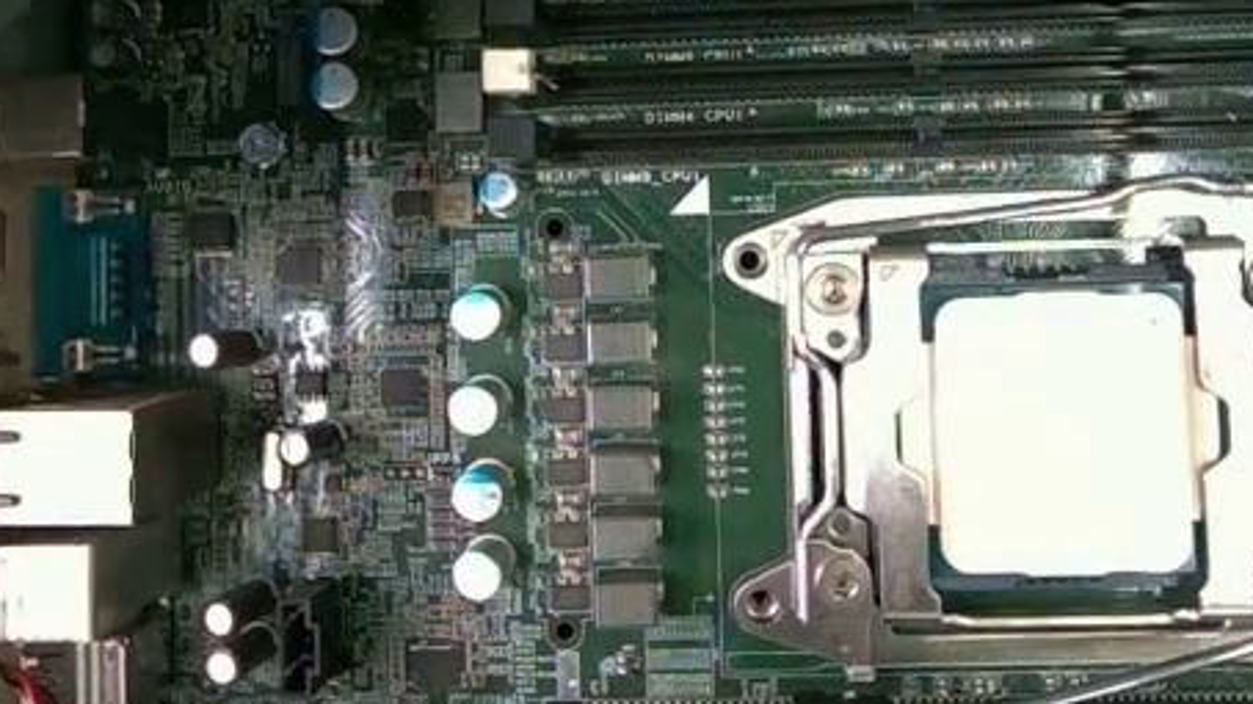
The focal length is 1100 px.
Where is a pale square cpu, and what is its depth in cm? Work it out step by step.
Location: (1063, 426)
Opposite edges: (1059, 288), (1068, 577)
Size in pixels = sqrt((1068 - 1059)**2 + (577 - 288)**2) = 289 px
True size ~ 4.5 cm
Distance from the camera = focal length * true size / size in pixels = 1100 * 4.5 / 289 = 17.1 cm
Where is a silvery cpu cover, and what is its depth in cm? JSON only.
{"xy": [870, 509], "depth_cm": 17.1}
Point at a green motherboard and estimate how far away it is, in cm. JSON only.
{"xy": [677, 363], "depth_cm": 17.9}
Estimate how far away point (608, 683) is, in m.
0.178
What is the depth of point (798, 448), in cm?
17.3
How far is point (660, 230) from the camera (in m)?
0.180
